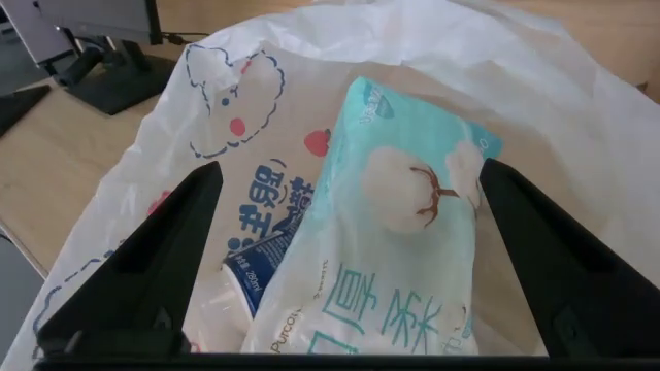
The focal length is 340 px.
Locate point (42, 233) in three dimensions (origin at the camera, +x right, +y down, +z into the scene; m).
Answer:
(-0.301, 0.048, 0.357)

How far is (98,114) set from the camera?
55.7 cm

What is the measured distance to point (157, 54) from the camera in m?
0.716

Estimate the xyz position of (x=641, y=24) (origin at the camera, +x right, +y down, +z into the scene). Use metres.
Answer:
(0.294, -0.153, 0.315)

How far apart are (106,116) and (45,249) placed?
11.14 inches

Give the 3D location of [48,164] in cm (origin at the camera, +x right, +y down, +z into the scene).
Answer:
(-38.0, -3.2, 46.1)

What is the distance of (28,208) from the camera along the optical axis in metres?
0.394

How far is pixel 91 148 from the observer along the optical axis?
0.475 m

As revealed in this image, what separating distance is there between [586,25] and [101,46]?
2.805 feet

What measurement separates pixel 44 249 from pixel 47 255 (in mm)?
10

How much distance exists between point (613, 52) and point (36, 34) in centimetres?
124.8

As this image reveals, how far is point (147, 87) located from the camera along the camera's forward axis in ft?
1.938

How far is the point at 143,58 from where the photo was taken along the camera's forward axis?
24.81 inches

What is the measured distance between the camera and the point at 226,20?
2.139 feet

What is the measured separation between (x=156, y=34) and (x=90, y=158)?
0.188 meters

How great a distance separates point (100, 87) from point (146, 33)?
0.274 metres

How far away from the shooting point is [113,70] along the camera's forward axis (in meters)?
0.684

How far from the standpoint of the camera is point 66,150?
48.1 centimetres
